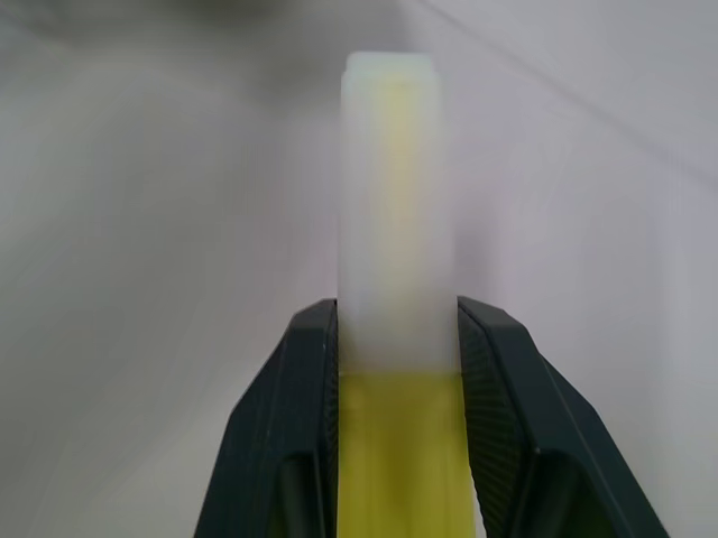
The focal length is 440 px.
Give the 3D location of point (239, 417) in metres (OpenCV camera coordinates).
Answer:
(-0.016, 0.021, 0.063)

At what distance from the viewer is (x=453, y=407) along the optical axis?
3.17 inches

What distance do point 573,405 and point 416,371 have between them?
28mm

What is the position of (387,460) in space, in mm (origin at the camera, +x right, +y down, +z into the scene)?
(6, 34, 79)

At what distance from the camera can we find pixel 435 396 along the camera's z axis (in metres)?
0.081

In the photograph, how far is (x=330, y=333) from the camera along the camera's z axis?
3.05 inches

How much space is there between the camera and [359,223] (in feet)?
0.298

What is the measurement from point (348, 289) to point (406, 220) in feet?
0.061

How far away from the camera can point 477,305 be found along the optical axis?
0.277 feet

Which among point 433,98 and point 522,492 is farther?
point 433,98

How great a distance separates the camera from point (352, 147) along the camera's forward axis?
0.315ft

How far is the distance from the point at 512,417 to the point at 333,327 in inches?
1.32

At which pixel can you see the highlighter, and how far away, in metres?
(393, 191), 0.092 metres

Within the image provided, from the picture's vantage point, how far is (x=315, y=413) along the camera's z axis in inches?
2.43

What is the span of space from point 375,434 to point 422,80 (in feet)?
0.250

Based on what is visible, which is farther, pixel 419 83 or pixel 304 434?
pixel 419 83

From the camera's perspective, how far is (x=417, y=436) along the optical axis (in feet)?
0.261

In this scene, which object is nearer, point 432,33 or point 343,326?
point 343,326
